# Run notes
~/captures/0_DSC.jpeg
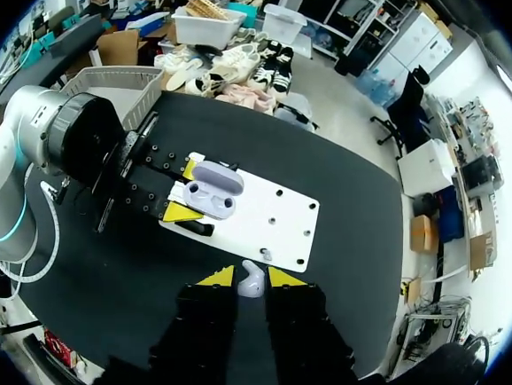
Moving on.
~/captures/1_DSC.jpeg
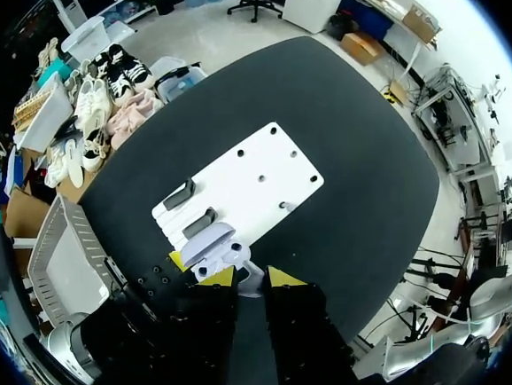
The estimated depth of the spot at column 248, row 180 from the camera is 334 mm.
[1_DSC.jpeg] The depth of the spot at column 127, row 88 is 566 mm.
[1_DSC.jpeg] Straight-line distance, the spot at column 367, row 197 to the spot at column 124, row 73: 991 mm.
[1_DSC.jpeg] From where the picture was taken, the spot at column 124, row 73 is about 541 mm away.
